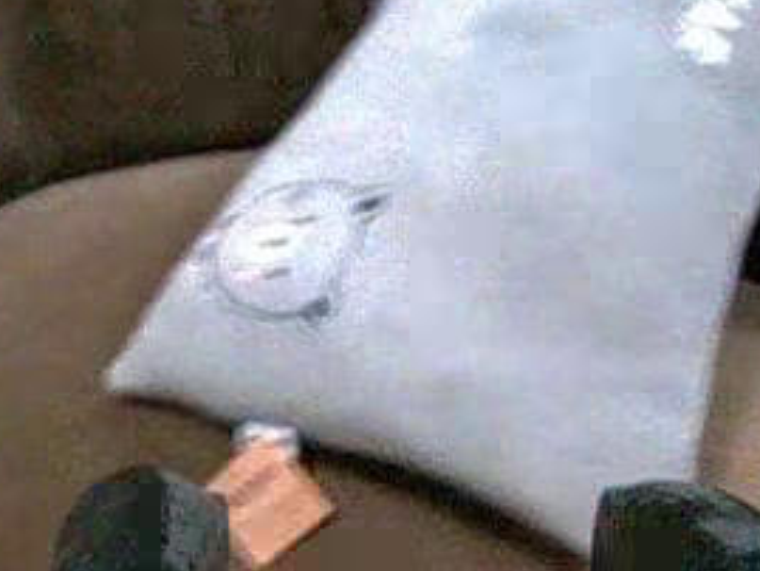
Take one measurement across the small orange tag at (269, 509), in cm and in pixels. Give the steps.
Actual size ≈ 4.7 cm
Endpoints: (232, 460), (295, 543)
Size in pixels = √((295 - 232)² + (543 - 460)²) = 104 px
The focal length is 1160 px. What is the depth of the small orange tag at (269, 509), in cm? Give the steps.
Depth = focal length · actual size / size in pixels = 1160 · 4.7 / 104 = 52.4 cm
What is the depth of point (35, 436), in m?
0.582
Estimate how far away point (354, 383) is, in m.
0.477
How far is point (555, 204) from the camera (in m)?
0.480
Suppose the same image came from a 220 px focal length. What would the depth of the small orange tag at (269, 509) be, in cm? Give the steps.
Depth = focal length · actual size / size in pixels = 220 · 4.7 / 104 = 9.9 cm
